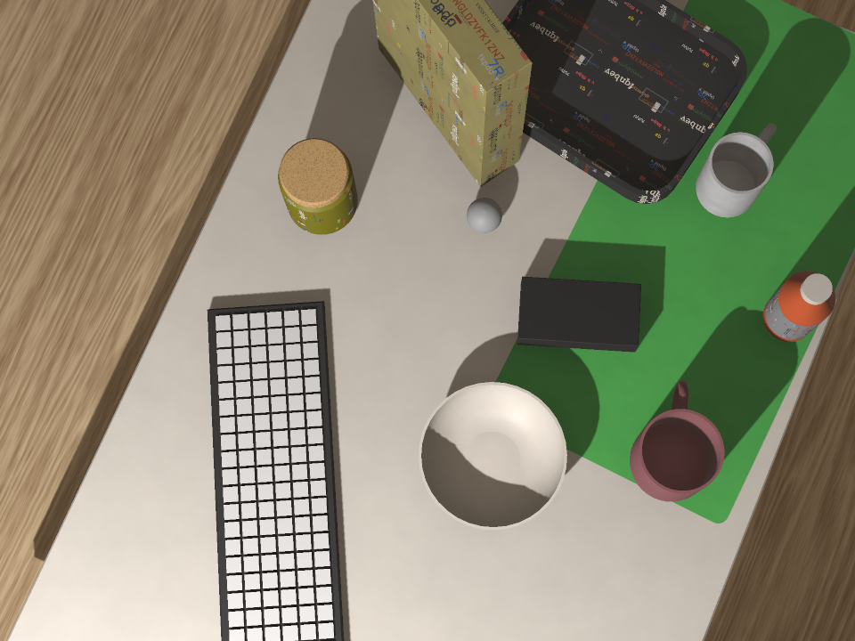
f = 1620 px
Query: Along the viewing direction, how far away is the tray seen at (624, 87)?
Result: 6.1 feet
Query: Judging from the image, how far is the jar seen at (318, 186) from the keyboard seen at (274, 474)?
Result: 1.0 feet
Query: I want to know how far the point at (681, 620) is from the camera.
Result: 5.7 feet
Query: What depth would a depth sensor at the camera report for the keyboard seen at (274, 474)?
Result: 5.8 feet
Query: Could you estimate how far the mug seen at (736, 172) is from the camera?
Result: 6.0 feet
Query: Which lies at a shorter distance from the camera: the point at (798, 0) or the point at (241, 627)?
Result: the point at (241, 627)
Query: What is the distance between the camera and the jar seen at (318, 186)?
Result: 5.6 feet
